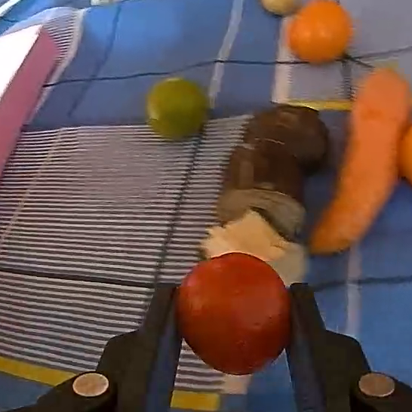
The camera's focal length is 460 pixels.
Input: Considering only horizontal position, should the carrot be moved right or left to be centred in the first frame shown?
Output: left
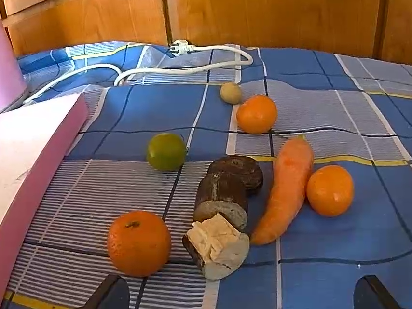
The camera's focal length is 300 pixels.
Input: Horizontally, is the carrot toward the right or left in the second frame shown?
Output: right
